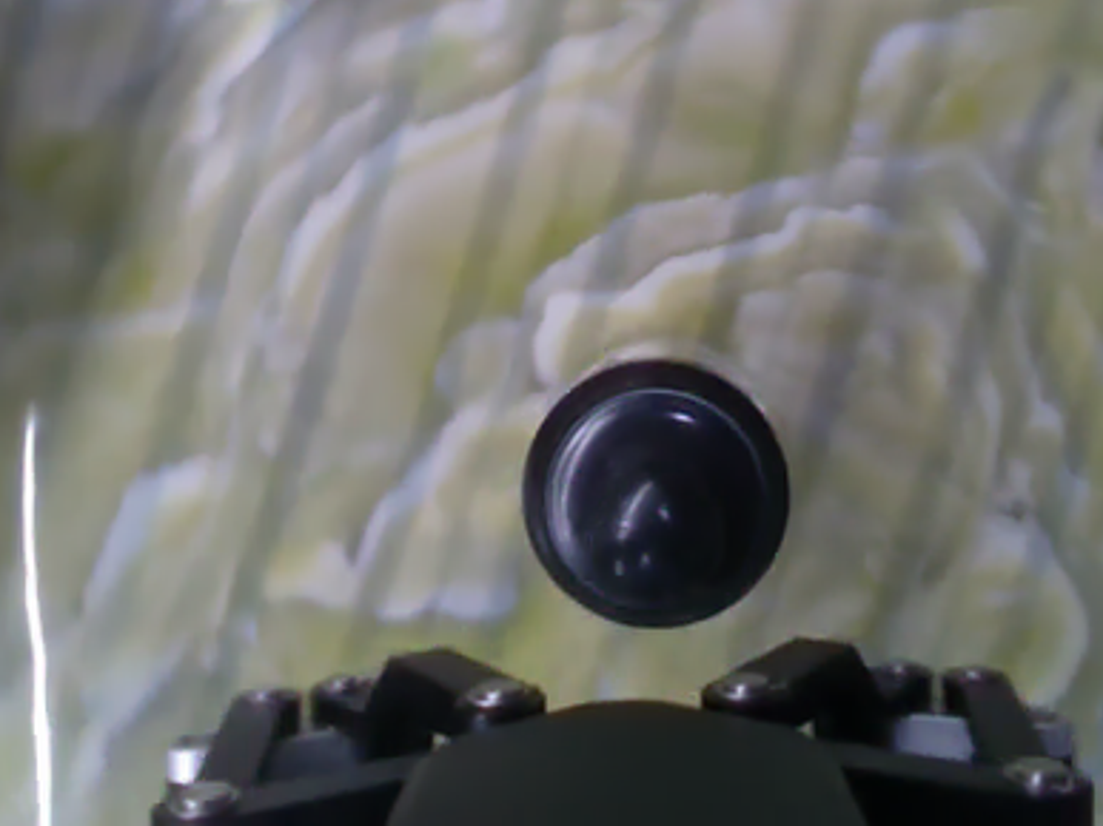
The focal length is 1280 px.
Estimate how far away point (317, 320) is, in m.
0.416
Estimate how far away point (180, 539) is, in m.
0.420
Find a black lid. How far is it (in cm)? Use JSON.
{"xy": [654, 468], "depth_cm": 29.0}
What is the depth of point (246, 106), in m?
0.414
